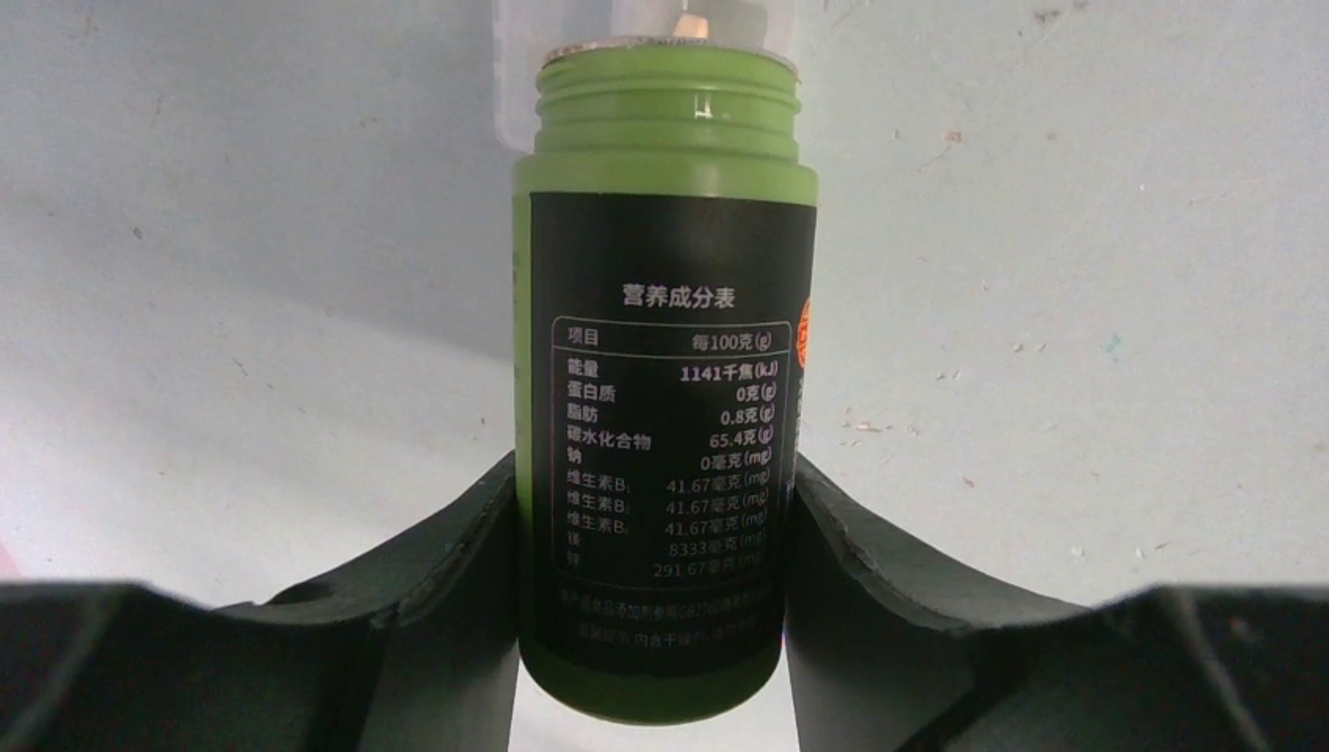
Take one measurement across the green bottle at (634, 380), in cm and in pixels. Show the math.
Real span ≈ 4.4 cm
Edge pixels: (516, 380), (801, 380)
Apparent span = 801 − 516 = 285 px
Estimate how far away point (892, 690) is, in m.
0.063
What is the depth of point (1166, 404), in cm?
14.8
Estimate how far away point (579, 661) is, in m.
0.103
